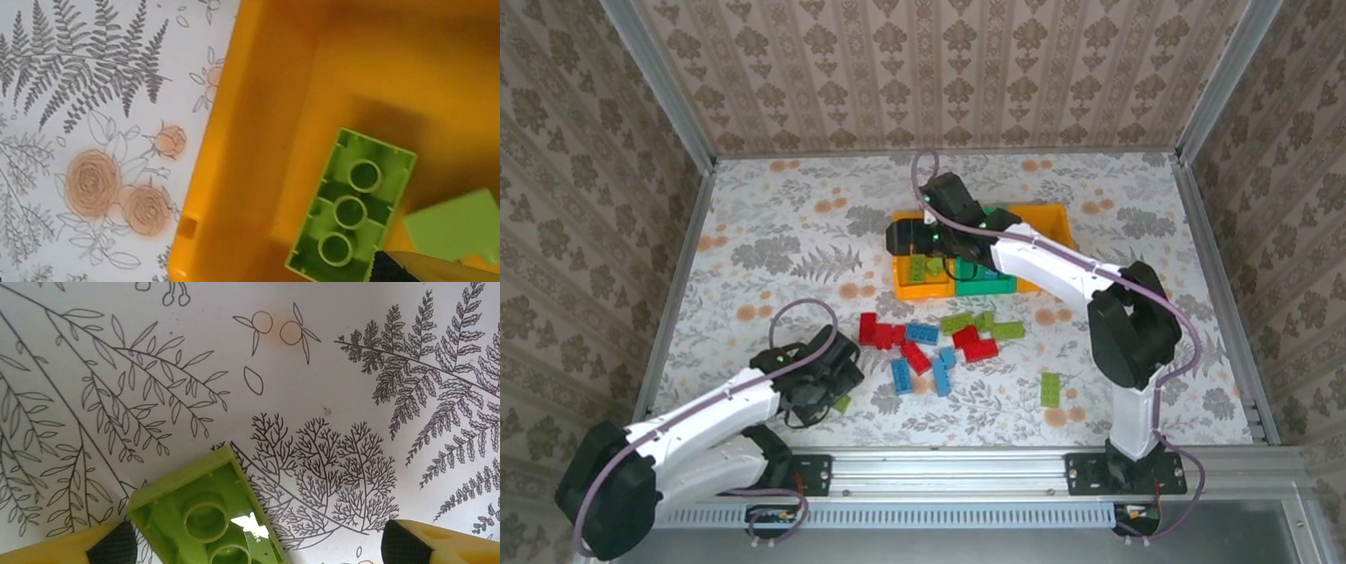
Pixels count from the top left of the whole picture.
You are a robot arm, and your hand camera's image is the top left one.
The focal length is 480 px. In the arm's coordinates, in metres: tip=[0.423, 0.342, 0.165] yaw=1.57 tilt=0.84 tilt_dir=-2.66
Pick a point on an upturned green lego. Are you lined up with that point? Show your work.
Upturned green lego: at (352, 214)
Spot straight below the gripper: (321, 251)
Gap right in the picture ≈ 0.014 m
Gap up in the picture ≈ 0.014 m
Picture right, in the arm's axes = (cos(yaw), sin(yaw)) = (cos(1.57), sin(1.57)) = (0.001, 1.000)
Picture up, in the arm's axes = (-sin(yaw), cos(yaw)) = (-1.000, 0.001)
Move = gap right × picture right + gap up × picture up = 0.014 × (0.001, 1.000) + 0.014 × (-1.000, 0.001) = (-0.014, 0.014) m
Target = tip + move = (0.423, 0.342) + (-0.014, 0.014) = (0.409, 0.356) m
Distance to move = √((-0.014)² + 0.014²) = 0.01980 m
Lined up (within 0.02 m)? 0.01980 < 0.02, so yes
